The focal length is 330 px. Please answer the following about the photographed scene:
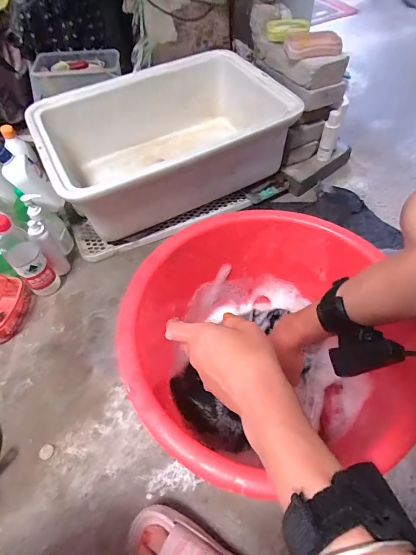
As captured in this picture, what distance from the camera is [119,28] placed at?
0.98m

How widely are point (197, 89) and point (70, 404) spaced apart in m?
0.87

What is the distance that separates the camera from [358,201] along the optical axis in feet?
3.00

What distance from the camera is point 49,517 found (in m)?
0.51

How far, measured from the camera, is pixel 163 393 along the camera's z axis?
0.50 metres

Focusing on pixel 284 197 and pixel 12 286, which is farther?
pixel 284 197

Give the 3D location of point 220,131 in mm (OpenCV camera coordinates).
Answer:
(38, -450, 1021)

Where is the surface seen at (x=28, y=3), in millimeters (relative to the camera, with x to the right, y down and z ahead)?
(-483, -738, 891)

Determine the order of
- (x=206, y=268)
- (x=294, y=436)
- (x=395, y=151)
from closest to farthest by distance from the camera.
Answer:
(x=294, y=436), (x=206, y=268), (x=395, y=151)

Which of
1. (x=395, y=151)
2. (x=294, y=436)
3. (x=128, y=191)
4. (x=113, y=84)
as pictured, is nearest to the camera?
(x=294, y=436)

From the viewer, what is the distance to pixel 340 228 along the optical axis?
454mm

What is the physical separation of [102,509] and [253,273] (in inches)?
17.21

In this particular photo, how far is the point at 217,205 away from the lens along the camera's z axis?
911 mm

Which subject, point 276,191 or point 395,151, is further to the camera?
point 395,151

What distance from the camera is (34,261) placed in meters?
0.68

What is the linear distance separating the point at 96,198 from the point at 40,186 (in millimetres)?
172

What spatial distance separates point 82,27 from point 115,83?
258mm

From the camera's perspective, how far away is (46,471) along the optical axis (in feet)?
1.80

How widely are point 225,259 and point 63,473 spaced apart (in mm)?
442

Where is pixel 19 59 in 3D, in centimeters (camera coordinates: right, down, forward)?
(-61.1, -70.6, 107.5)

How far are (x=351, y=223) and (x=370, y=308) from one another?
1.992ft

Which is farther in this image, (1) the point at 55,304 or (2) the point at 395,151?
(2) the point at 395,151

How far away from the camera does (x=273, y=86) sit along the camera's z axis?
0.82 meters
